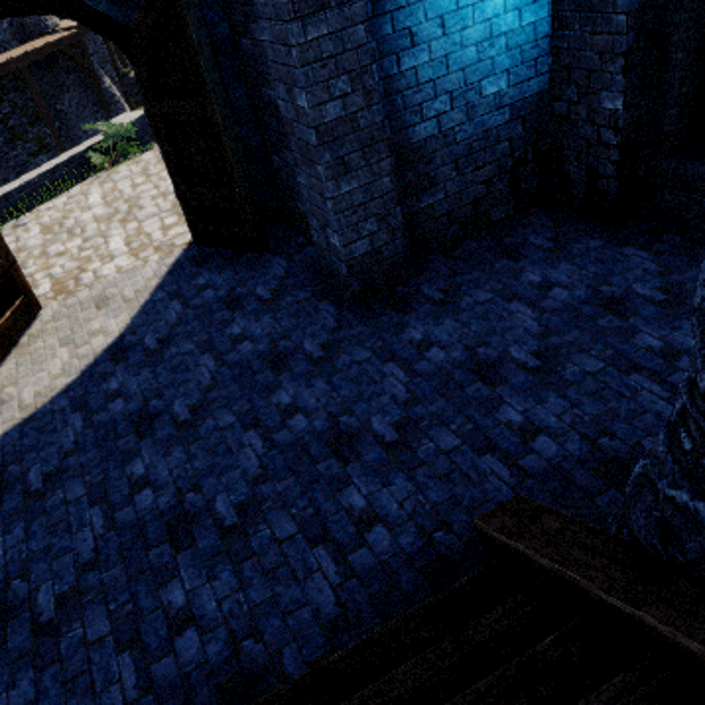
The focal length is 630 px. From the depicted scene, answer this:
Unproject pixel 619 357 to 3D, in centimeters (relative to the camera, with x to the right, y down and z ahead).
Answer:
(230, 4, 572)

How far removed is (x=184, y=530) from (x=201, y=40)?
5368mm

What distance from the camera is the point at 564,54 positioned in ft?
22.5

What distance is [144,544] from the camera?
197 inches

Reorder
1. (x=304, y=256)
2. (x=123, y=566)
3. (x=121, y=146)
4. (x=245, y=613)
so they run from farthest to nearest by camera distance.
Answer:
(x=121, y=146) → (x=304, y=256) → (x=123, y=566) → (x=245, y=613)

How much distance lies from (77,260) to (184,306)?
310cm

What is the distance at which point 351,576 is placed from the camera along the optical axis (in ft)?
14.7

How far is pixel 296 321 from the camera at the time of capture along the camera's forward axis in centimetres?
714

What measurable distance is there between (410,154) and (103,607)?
17.4 ft

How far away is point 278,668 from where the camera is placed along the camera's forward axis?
404 centimetres

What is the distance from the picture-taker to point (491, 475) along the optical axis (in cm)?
495

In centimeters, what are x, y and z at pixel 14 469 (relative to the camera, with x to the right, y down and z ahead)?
(-334, 116, 601)

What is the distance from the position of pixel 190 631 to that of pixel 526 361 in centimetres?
361

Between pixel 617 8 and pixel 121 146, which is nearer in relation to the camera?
pixel 617 8

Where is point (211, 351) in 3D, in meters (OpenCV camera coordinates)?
(-1.61, -0.01, 6.99)

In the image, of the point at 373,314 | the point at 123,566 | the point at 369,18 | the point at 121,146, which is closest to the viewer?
the point at 123,566

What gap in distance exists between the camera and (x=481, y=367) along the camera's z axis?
5948mm

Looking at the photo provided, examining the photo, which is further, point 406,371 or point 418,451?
point 406,371

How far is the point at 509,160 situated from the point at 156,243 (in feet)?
17.9

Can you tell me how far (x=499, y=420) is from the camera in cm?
538

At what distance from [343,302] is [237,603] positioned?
3735mm

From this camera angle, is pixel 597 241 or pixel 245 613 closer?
pixel 245 613

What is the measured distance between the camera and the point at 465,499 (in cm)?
482
